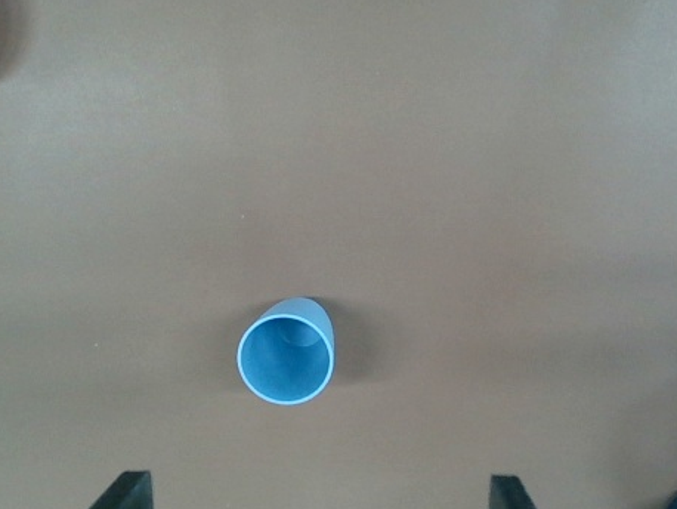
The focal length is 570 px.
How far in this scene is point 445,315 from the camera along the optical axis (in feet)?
1.832

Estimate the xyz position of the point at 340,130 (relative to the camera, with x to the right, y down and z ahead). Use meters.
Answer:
(0.003, -0.114, 0.535)

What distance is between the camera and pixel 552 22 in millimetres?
506

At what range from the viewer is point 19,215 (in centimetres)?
57.0

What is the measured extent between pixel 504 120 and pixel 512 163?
40 millimetres

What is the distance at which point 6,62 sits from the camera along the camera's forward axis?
1.792ft

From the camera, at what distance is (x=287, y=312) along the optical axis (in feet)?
1.582

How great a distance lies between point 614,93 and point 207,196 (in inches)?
15.25

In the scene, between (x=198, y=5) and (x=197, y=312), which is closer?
(x=198, y=5)

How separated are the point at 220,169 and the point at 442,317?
10.09 inches

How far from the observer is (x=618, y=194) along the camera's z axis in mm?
527

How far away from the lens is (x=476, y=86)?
52.0 cm

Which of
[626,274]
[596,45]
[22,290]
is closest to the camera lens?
[596,45]

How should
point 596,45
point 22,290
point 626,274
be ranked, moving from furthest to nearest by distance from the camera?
point 22,290
point 626,274
point 596,45

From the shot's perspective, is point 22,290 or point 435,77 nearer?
point 435,77

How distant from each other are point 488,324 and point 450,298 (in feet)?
0.155

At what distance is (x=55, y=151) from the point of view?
557 mm

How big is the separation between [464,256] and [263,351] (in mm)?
210

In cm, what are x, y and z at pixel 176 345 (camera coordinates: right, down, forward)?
(-16.3, 9.2, 58.3)

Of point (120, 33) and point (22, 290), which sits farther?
point (22, 290)

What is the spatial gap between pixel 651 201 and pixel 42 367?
0.628 meters

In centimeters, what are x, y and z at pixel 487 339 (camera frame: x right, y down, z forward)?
(14.8, 8.5, 56.0)

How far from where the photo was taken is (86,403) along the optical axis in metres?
0.601
